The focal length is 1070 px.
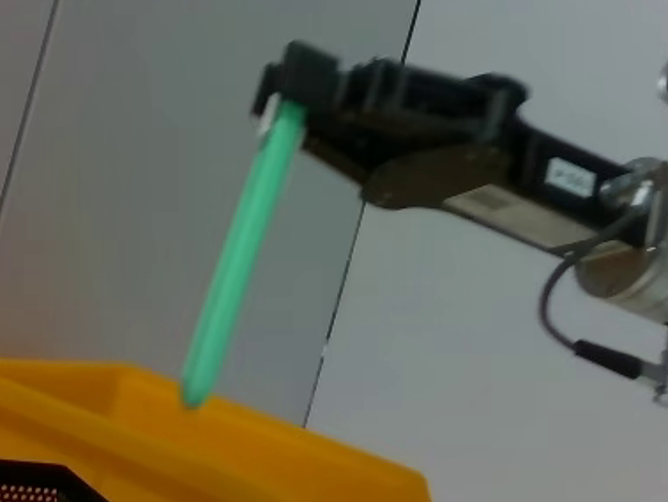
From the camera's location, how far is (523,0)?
2.764ft

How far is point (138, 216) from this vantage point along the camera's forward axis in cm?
61.5

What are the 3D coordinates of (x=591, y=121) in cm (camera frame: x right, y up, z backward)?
(19.0, 9.7, -81.6)

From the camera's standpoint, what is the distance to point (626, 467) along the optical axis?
786 mm

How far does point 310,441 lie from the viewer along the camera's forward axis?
530 mm

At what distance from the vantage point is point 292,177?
76.3cm

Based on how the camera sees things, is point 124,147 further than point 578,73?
No

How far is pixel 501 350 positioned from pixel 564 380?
50 millimetres

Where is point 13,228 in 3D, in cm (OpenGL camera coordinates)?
(-16.0, 1.1, -52.7)

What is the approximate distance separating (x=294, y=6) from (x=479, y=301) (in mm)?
273

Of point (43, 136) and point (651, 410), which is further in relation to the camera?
point (651, 410)

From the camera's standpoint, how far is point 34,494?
1.252 ft

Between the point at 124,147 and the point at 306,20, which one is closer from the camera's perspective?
the point at 124,147

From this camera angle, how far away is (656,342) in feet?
2.584

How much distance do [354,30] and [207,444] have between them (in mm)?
366

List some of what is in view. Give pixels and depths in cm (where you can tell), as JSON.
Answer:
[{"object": "trash can", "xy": [283, 497], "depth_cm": 39.4}, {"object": "art knife", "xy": [232, 262]}]

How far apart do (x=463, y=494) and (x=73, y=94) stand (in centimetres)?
44.9

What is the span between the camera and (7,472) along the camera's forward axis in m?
0.375
